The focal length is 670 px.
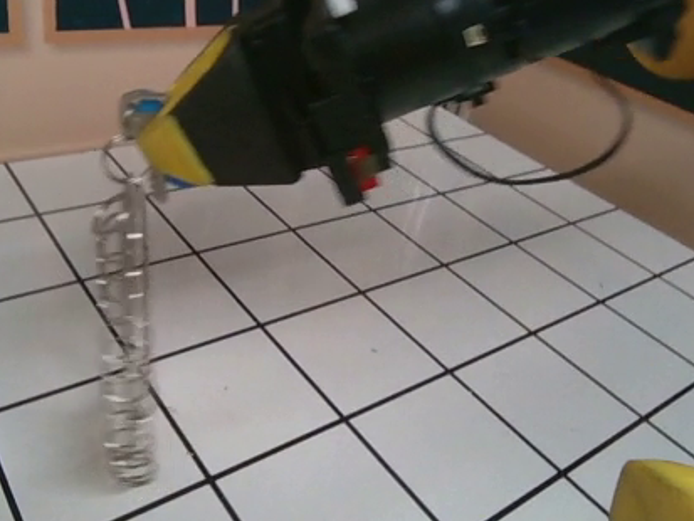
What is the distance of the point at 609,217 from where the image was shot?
769 mm

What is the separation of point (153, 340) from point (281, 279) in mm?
127

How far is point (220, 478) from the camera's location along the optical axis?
0.375m

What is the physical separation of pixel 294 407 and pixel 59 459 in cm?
14.7

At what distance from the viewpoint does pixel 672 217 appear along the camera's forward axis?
812 mm

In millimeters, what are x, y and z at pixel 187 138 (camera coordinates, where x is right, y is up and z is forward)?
(-62, 47, 252)

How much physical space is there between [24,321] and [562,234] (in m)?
0.524

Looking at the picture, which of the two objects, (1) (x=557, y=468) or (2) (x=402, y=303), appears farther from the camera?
(2) (x=402, y=303)

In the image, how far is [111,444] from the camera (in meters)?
0.371

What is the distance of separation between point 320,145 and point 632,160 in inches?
27.68

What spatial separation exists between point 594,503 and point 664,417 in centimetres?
11.7

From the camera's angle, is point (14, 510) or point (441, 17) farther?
point (14, 510)

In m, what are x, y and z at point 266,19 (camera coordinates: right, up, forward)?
(-0.029, 0.086, 0.233)

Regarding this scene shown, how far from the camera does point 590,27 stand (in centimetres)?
23.1

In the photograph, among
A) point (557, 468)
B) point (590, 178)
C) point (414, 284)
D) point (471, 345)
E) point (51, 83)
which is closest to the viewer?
point (557, 468)

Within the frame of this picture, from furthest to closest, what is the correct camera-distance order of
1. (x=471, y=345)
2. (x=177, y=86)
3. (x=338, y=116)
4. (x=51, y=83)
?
1. (x=51, y=83)
2. (x=471, y=345)
3. (x=177, y=86)
4. (x=338, y=116)

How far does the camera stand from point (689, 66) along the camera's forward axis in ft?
2.532

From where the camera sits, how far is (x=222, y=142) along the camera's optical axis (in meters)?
0.253

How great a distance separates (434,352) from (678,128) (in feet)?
1.548

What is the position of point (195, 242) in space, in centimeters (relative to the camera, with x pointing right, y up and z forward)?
(-13.0, 1.5, 56.0)

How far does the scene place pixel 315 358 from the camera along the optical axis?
47.4 cm

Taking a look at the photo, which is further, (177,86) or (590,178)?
(590,178)

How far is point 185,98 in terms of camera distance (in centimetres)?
24.4
